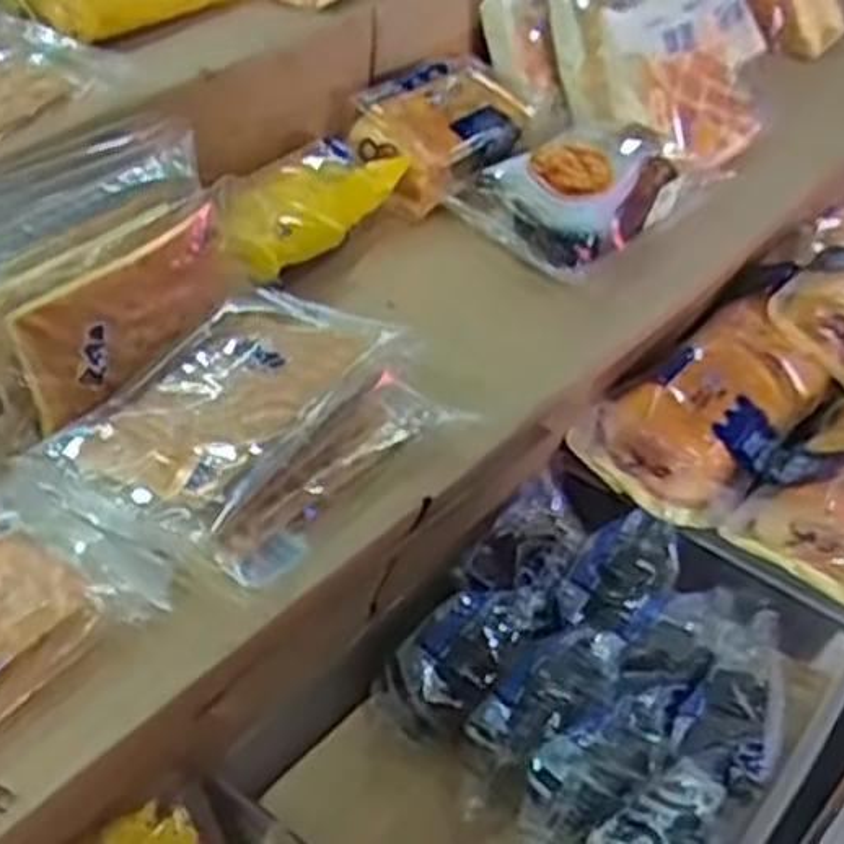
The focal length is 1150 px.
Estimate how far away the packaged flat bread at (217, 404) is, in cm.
51.8
